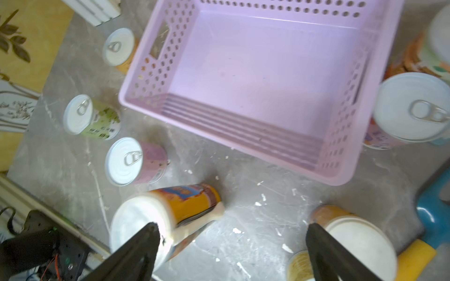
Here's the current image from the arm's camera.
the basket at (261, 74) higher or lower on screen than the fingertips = higher
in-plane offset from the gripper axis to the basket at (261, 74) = 57 mm right and 60 mm up
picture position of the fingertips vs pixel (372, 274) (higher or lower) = higher
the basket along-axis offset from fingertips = 250 mm
